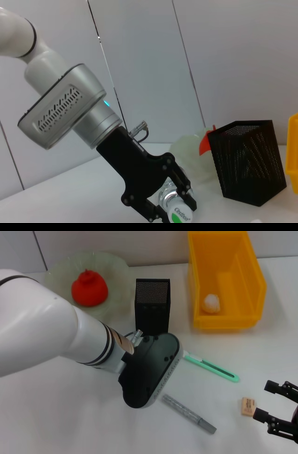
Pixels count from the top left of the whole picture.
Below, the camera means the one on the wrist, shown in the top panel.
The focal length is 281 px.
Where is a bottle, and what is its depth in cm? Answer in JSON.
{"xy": [181, 215], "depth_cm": 37.9}
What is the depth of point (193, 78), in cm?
76.3
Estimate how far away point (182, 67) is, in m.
0.780
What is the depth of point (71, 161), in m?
0.964
